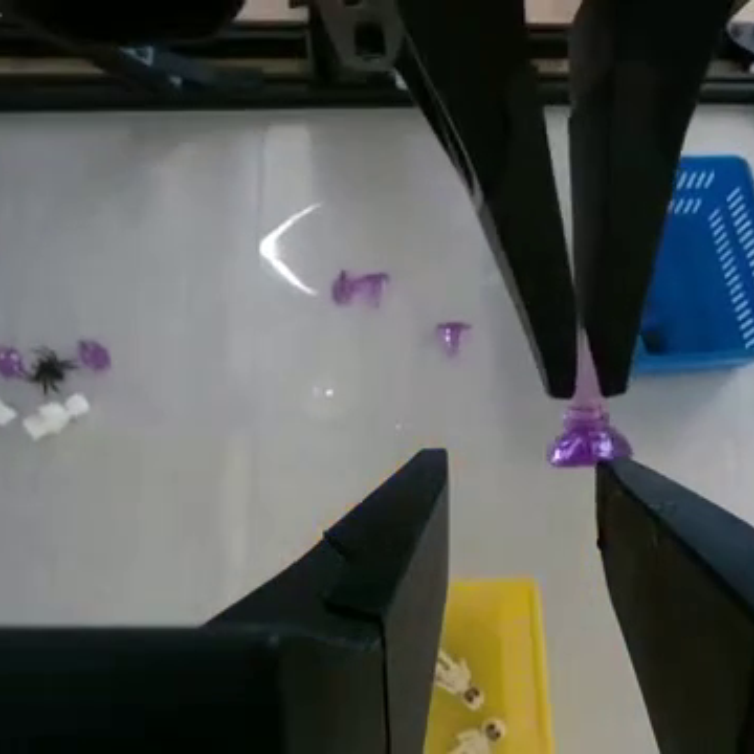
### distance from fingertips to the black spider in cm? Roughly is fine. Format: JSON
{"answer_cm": 41}

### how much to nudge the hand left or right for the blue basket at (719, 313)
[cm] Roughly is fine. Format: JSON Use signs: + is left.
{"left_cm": -16}

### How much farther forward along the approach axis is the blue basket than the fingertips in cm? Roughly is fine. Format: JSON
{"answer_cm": 38}

